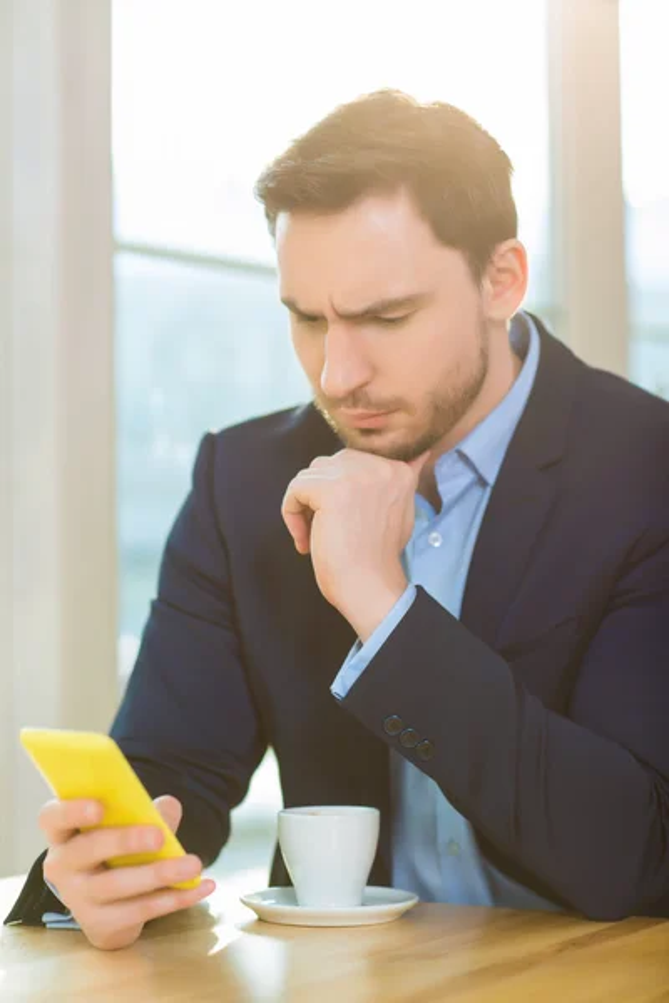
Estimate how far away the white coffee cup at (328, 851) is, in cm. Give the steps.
Edges: (328, 805), (328, 910)
Real size ≈ 6.8 cm
Apparent size = 910 - 805 = 105 px
Focal length ≈ 2370 px
Depth = focal length × real size / apparent size = 2370 × 6.8 / 105 = 153.5 cm
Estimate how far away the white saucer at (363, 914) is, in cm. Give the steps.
Edges: (242, 904), (418, 902)
Real size ≈ 11.3 cm
Apparent size = √((418 - 242)² + (904 - 902)²) = 176 px
Depth = focal length × real size / apparent size = 2370 × 11.3 / 176 = 152.2 cm
